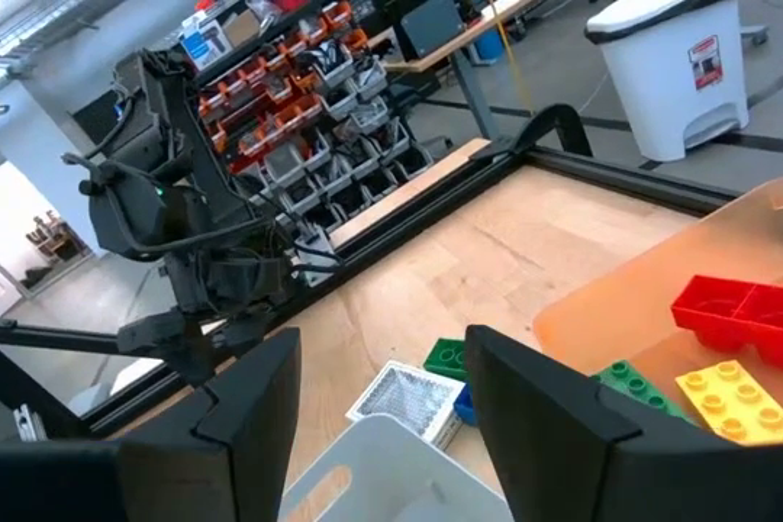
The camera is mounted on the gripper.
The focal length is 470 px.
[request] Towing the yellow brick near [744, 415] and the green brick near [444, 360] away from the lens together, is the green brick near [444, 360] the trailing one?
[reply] No.
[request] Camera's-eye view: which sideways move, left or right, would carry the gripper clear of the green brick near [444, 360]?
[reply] Left.
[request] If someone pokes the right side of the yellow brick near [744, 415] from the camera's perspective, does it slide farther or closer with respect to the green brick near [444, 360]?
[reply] Closer.
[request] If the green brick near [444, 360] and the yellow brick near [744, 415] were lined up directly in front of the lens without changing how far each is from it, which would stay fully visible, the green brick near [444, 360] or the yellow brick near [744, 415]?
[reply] The yellow brick.
